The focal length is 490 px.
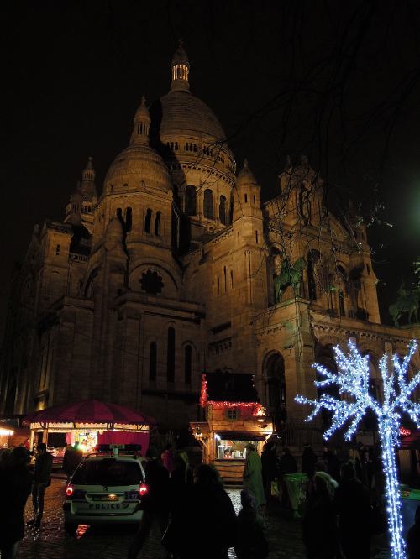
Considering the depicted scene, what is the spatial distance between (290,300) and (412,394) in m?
12.3

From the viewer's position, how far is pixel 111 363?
3725cm

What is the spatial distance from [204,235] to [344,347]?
2248 cm

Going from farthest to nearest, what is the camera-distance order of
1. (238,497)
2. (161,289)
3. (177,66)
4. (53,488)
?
(177,66), (161,289), (53,488), (238,497)

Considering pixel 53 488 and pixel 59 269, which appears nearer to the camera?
pixel 53 488

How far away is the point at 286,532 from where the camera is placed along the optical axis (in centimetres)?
1213

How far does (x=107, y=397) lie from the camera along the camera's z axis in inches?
1423

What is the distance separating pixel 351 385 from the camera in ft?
105

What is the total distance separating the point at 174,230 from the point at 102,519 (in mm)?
40912

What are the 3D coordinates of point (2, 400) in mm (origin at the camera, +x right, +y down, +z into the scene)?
(-21881, 12827, 51875)

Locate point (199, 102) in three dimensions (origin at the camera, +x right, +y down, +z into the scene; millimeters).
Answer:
(-1402, -23616, 65562)

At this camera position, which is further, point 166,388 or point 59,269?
point 59,269

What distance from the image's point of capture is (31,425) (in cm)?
2506

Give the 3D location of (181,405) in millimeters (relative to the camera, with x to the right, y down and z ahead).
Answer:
(-2249, 9810, 38094)

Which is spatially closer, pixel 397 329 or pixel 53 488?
pixel 53 488

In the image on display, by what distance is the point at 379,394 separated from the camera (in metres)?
34.9

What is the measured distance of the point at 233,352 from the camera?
36.5m

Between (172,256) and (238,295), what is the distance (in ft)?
37.1

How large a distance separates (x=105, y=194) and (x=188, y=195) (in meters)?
11.9

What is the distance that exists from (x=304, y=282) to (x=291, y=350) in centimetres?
998

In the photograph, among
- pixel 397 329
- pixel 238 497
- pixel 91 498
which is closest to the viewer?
pixel 91 498

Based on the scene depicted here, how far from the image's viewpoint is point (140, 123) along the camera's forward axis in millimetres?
51719

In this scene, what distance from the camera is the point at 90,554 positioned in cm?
943
